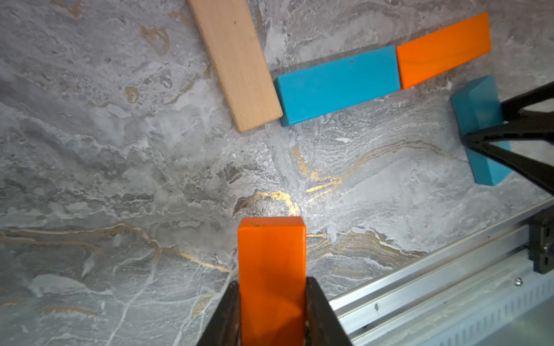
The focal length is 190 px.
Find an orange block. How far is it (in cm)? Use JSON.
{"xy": [272, 238], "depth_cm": 8.0}
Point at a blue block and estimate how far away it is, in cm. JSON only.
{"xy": [316, 90], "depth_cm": 15.0}
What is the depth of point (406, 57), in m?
0.156
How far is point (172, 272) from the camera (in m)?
0.172
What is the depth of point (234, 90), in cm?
14.2
